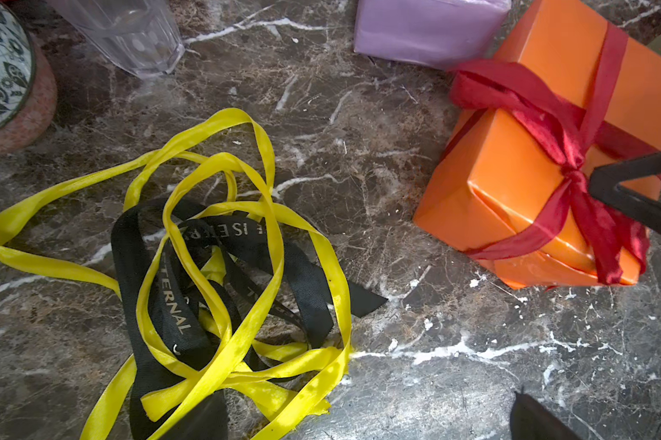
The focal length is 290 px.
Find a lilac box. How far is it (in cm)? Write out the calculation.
Pixel: (437, 32)
Edge pixels: (355, 32), (496, 32)
Size in pixels = 496 - 355 = 141 px
Physical size ≈ 13.4 cm
Distance from the camera = focal length * physical size / size in pixels = 290 * 13.4 / 141 = 27.6 cm
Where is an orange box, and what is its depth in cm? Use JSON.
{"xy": [494, 182], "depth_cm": 18.6}
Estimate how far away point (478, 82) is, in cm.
20.4
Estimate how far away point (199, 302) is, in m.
0.241
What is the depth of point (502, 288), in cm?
29.6
